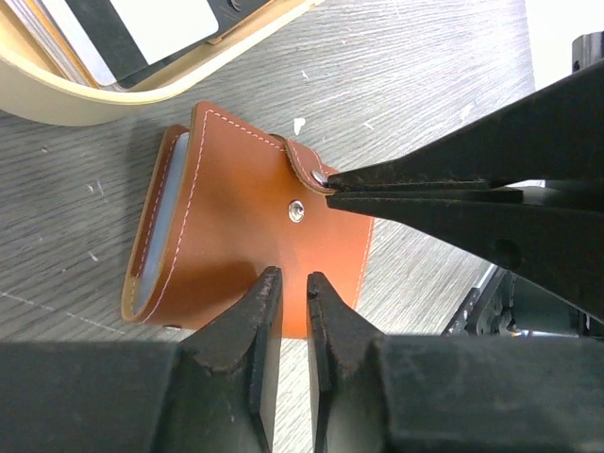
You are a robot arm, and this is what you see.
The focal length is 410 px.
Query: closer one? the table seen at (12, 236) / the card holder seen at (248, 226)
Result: table
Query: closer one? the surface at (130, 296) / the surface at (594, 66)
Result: surface at (594, 66)
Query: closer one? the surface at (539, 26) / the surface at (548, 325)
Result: surface at (548, 325)
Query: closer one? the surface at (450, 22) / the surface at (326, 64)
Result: surface at (326, 64)
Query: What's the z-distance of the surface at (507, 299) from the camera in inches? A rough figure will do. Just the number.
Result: 16
